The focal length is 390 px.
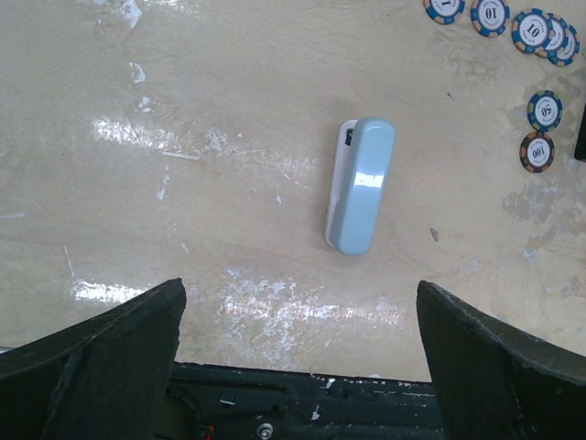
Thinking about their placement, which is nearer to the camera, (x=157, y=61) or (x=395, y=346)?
(x=157, y=61)

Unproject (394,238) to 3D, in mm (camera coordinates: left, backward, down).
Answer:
(-91, -345, 17)

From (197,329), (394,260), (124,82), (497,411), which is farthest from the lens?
(394,260)

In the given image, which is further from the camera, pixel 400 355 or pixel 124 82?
pixel 400 355

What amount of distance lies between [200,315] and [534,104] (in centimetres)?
35.8

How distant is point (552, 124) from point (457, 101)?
4.23 inches

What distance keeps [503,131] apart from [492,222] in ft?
0.283

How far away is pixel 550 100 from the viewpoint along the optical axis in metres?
0.361

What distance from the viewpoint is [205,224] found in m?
0.312

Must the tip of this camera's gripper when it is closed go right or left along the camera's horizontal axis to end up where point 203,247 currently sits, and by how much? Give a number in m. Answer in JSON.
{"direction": "left", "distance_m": 0.072}

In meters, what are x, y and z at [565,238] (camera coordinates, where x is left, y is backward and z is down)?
(-0.282, -0.384, 0.019)

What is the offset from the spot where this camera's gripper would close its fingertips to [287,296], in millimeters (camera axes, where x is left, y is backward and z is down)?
(7, -183, 39)

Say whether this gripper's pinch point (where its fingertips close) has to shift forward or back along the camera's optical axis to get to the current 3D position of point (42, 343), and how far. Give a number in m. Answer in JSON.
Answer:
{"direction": "back", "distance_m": 0.058}

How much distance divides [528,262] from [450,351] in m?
0.334

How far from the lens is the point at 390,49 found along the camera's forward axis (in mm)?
327

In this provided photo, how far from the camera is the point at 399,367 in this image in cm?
36.0

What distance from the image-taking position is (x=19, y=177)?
0.284m

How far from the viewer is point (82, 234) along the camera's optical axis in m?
0.295

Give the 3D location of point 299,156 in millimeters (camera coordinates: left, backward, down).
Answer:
(-6, -321, -52)

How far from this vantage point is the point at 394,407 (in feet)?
1.181

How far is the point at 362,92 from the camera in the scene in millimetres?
326

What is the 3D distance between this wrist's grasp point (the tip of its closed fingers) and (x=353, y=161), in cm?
15.4

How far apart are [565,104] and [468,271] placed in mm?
192

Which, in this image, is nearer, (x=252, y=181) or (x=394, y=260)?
(x=252, y=181)

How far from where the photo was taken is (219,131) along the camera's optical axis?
1.006ft

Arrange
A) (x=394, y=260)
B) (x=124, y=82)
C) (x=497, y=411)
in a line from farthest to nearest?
(x=394, y=260) > (x=124, y=82) > (x=497, y=411)

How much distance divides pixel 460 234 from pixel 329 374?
176 millimetres
